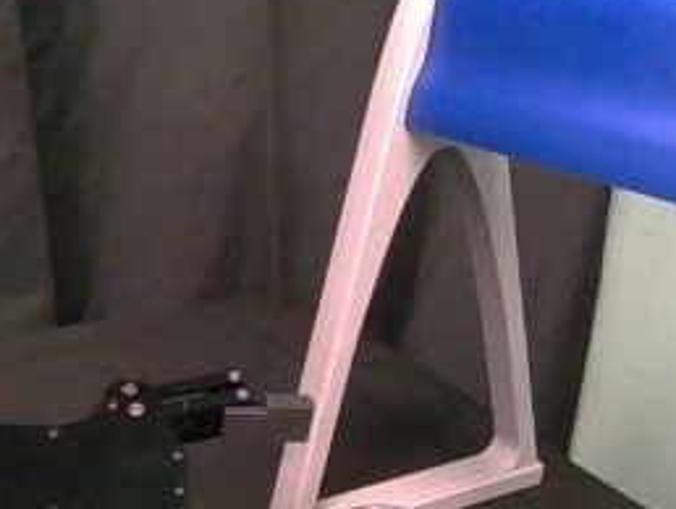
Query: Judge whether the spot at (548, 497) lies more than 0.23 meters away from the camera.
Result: Yes
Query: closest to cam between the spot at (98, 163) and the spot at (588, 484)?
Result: The spot at (588, 484)
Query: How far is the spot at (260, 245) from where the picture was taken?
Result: About 0.856 meters
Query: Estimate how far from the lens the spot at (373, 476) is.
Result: About 0.588 meters
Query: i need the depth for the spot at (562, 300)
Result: About 0.974 meters
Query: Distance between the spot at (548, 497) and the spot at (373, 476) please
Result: About 0.099 meters
